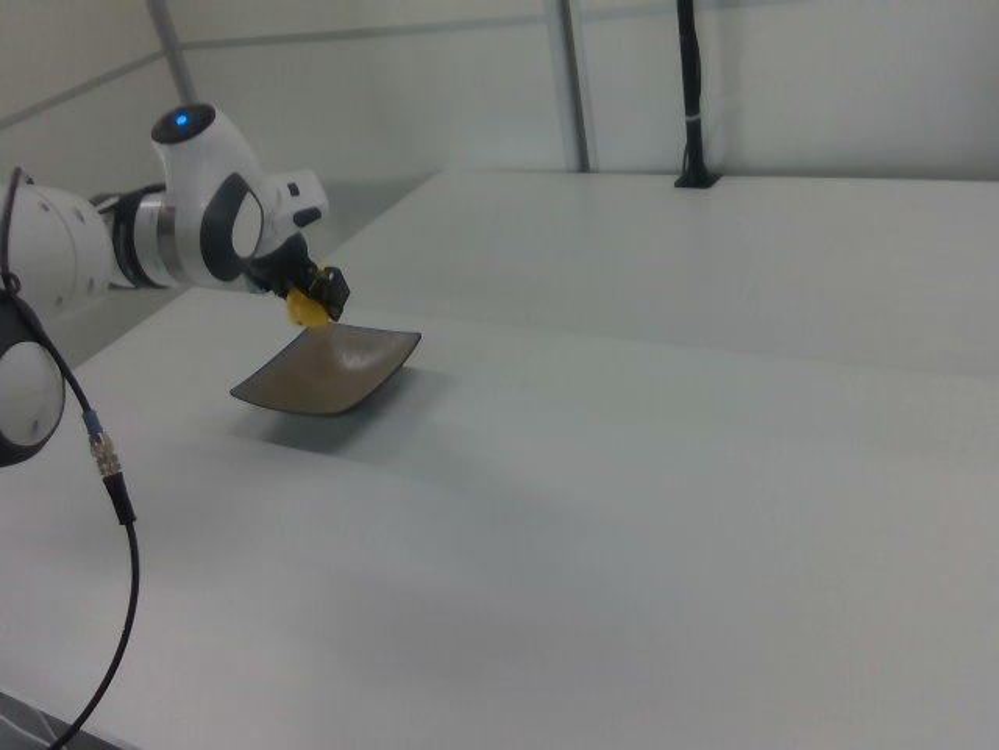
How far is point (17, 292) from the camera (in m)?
0.683
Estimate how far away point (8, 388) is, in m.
0.596
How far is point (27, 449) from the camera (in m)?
0.623
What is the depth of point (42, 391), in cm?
61.8
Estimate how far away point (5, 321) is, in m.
0.616
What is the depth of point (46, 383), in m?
0.622
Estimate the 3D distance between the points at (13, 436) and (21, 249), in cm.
15.6
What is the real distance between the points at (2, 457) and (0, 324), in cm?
8.5
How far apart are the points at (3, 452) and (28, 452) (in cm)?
2.2
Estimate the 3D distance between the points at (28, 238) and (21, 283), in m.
0.035
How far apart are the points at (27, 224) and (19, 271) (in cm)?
3.8
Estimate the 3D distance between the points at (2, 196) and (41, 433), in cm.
19.7
